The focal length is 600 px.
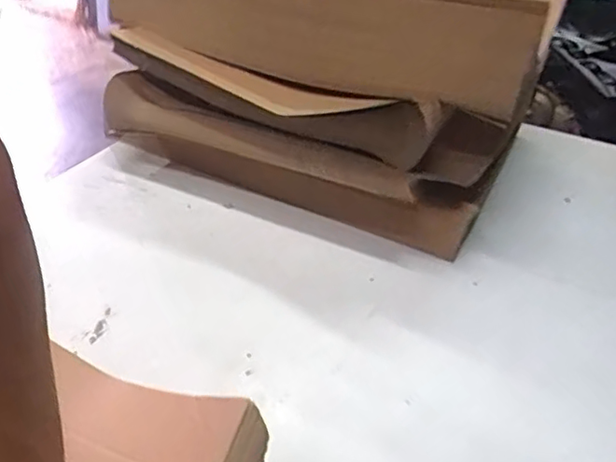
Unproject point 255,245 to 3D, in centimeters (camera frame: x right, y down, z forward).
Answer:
(-6.5, 1.8, 73.0)

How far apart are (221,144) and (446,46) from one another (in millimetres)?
276

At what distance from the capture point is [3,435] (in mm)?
253

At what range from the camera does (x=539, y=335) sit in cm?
65.2

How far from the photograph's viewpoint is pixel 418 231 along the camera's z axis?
736 millimetres

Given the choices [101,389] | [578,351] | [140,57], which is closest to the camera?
[101,389]

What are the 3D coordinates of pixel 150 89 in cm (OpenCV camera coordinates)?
(-19.8, -17.9, 73.2)

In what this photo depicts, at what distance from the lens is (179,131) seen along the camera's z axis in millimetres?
746

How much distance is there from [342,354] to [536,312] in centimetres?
22.3

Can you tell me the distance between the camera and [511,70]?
630mm

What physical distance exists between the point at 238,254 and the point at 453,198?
0.825ft

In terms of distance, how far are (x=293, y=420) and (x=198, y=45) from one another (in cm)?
46.5

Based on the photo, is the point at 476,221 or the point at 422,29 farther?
the point at 476,221

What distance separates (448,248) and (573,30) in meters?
1.264

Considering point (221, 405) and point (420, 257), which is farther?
point (420, 257)

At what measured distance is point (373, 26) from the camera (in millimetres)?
655

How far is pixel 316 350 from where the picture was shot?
60.7cm

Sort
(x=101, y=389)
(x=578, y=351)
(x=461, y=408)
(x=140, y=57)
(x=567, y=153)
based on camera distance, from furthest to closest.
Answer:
(x=567, y=153) > (x=140, y=57) > (x=578, y=351) > (x=461, y=408) > (x=101, y=389)

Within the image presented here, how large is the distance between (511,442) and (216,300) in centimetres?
30.4

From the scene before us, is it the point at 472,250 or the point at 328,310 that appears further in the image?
the point at 472,250

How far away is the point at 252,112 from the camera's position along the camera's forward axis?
2.307 feet

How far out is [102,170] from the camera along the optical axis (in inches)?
31.54

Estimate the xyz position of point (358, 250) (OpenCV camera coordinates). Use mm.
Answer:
(58, 23, 734)
